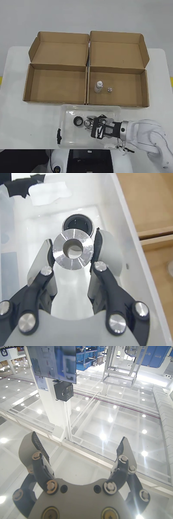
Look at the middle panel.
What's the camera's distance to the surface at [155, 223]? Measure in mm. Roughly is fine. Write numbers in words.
two hundred sixty-five millimetres
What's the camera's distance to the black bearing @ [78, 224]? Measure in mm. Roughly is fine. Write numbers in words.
two hundred five millimetres
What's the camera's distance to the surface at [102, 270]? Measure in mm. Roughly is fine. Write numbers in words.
ninety millimetres
